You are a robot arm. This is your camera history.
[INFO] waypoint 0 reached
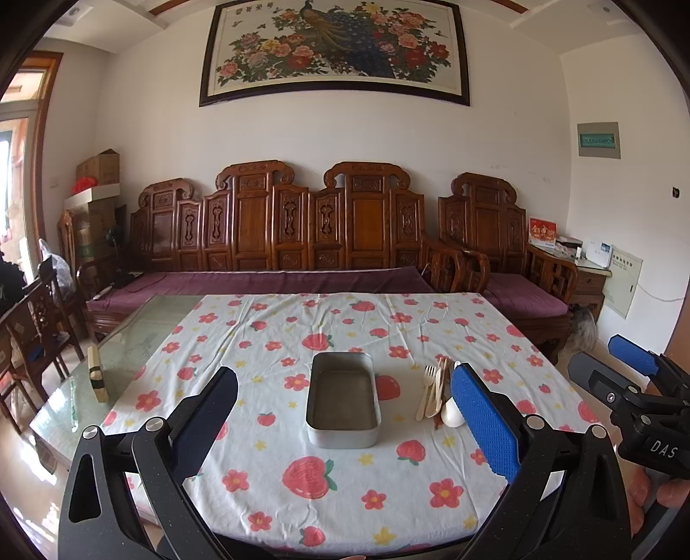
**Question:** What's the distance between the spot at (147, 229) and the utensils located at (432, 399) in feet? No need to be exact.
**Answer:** 7 ft

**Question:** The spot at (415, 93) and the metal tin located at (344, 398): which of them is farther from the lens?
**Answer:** the spot at (415, 93)

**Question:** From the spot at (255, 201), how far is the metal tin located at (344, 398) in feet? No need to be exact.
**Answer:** 5 ft

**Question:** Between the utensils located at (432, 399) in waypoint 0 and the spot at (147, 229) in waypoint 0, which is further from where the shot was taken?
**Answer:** the spot at (147, 229) in waypoint 0

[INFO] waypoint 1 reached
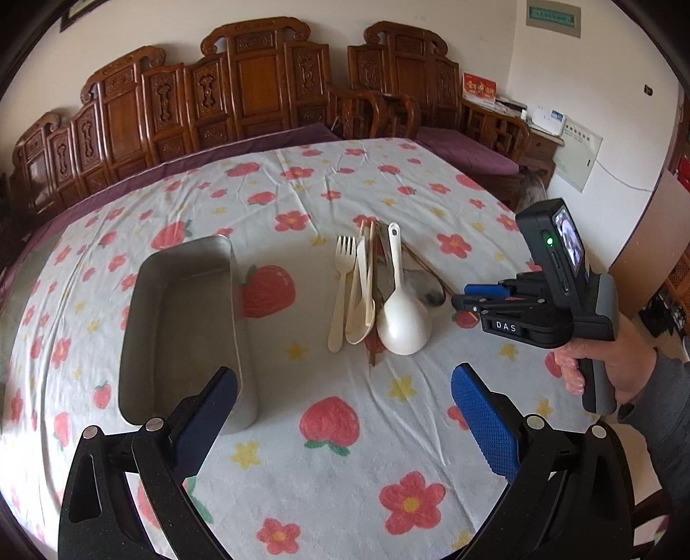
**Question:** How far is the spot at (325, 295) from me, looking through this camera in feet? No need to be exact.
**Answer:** 1 ft

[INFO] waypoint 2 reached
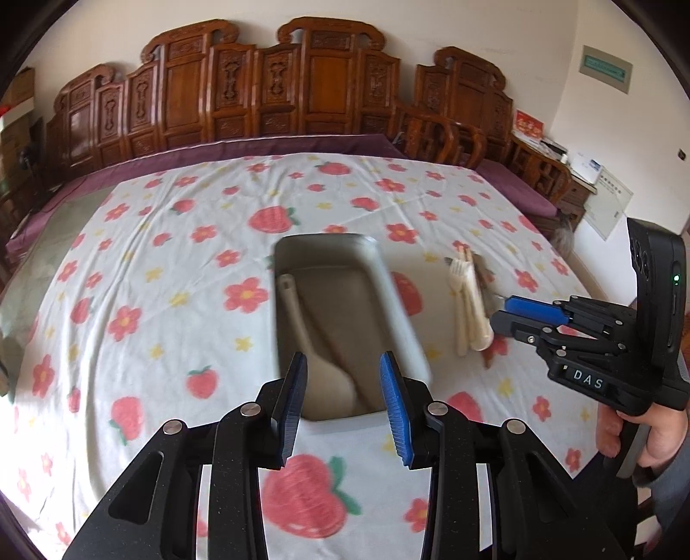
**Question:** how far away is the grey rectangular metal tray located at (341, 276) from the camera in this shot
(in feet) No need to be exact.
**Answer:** 1 ft

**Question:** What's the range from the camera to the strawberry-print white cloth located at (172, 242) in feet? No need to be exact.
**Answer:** 1 ft

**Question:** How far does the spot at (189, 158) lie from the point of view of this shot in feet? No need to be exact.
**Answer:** 3 ft

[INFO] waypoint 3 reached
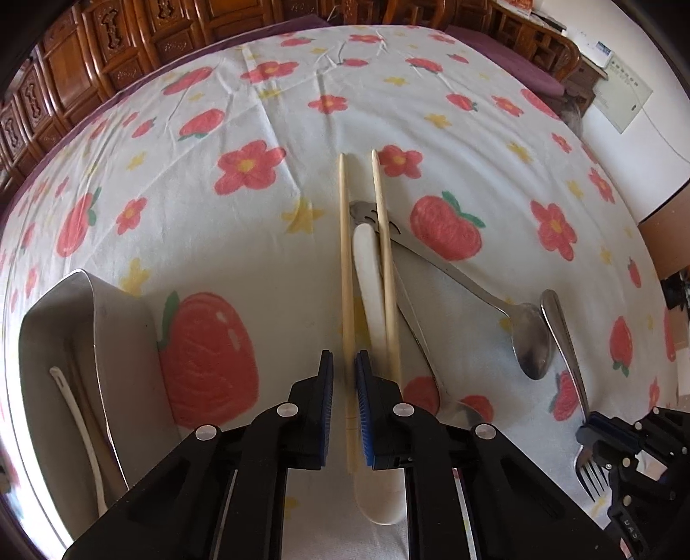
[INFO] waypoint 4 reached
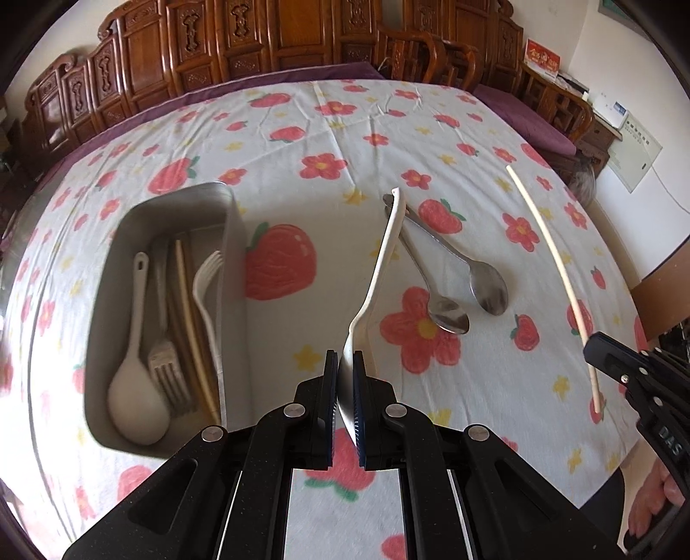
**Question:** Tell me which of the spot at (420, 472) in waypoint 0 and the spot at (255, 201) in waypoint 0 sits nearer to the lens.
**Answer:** the spot at (420, 472) in waypoint 0

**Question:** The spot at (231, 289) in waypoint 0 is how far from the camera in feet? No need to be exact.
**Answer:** 4 ft

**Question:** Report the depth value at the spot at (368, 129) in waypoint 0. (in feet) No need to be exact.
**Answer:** 5 ft

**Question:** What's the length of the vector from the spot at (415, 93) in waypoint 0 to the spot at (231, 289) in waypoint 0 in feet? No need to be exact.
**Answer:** 5 ft

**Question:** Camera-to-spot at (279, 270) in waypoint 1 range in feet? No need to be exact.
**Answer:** 1 ft

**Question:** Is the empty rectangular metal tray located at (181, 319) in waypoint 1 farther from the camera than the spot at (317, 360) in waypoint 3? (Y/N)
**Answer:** Y

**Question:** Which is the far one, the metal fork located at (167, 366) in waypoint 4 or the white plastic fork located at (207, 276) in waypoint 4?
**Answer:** the white plastic fork

